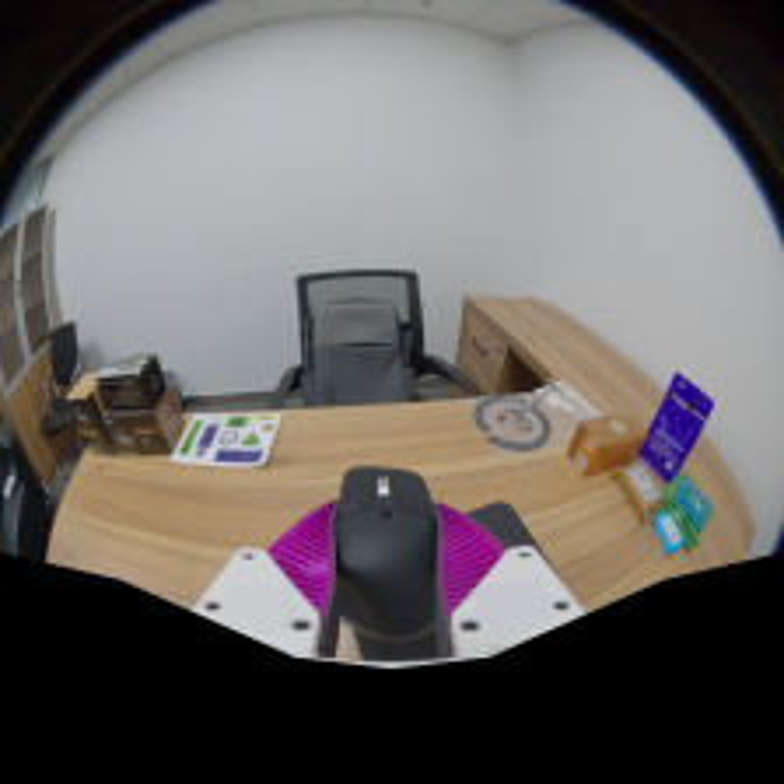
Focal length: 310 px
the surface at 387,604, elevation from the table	0.218 m
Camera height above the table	0.354 m
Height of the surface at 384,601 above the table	0.220 m
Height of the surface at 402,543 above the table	0.240 m
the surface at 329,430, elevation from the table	0.000 m
